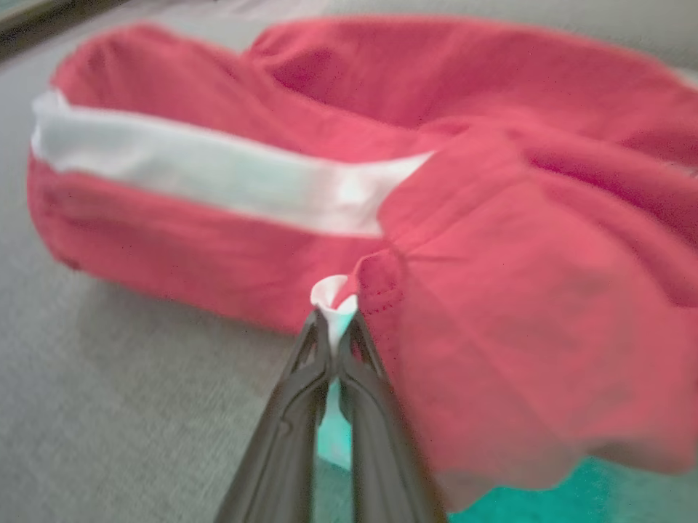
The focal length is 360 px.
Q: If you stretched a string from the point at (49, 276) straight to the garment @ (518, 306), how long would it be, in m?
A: 0.189 meters
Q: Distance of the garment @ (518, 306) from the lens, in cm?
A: 7.6 centimeters
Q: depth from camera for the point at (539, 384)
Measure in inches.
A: 2.8 inches
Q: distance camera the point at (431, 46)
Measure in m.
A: 0.173 meters
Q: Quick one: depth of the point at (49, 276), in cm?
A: 15.4 centimeters
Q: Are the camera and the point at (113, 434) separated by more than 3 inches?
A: yes
